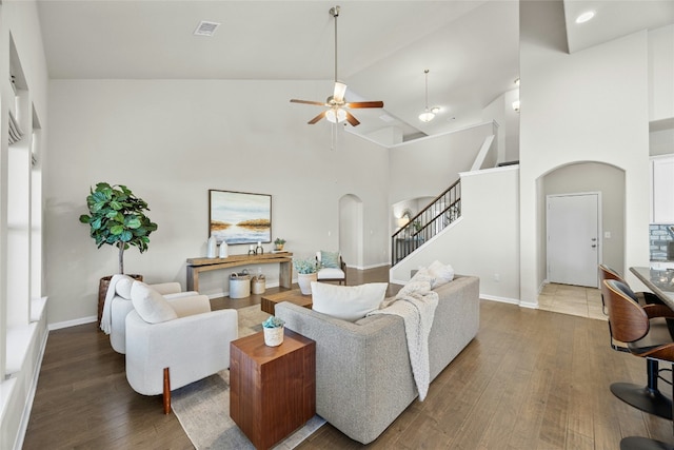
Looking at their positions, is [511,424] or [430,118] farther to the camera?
[430,118]

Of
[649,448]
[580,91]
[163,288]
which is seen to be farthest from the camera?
[580,91]

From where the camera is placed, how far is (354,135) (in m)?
8.01

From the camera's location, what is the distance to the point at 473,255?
5340mm

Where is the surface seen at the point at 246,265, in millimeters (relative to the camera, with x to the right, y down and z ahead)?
(-1721, 765, 5441)

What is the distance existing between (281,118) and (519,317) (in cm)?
566

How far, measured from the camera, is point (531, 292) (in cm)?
464

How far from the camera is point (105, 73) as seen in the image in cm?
390

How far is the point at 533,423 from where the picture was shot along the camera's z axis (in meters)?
1.95

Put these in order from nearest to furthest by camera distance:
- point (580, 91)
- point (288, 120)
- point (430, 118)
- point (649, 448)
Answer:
1. point (649, 448)
2. point (580, 91)
3. point (288, 120)
4. point (430, 118)

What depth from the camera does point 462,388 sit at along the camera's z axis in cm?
237

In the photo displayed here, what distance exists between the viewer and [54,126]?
376 centimetres

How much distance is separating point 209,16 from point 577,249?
25.1ft

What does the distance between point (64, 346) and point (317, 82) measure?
6229 millimetres

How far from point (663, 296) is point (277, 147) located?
5.84 meters

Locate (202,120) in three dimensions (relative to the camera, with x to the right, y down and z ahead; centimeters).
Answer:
(-237, -184, 502)

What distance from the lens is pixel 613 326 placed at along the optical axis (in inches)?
71.6

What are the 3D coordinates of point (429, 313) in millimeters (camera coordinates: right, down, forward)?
(722, 693, 2230)

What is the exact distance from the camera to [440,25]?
4840mm

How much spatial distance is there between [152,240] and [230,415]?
350 cm

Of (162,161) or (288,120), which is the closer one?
(162,161)

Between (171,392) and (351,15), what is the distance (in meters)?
4.77

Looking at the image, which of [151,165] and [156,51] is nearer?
[156,51]
